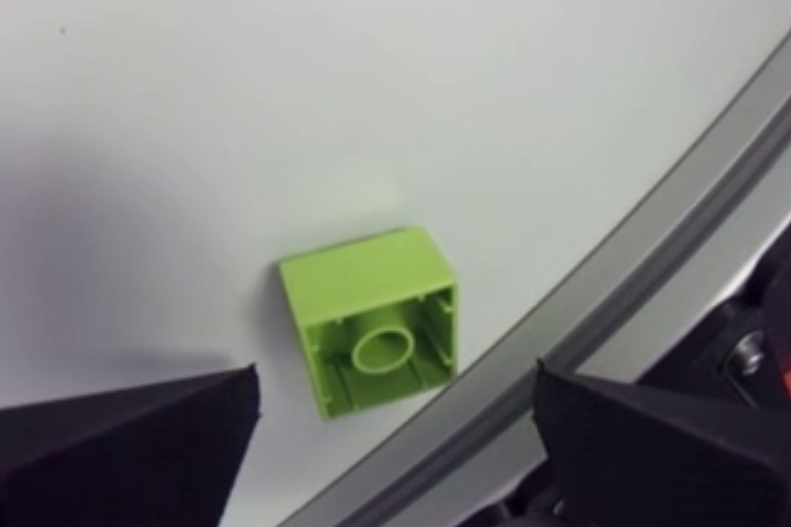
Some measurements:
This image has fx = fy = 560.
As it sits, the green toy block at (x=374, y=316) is 2.1 centimetres tall.
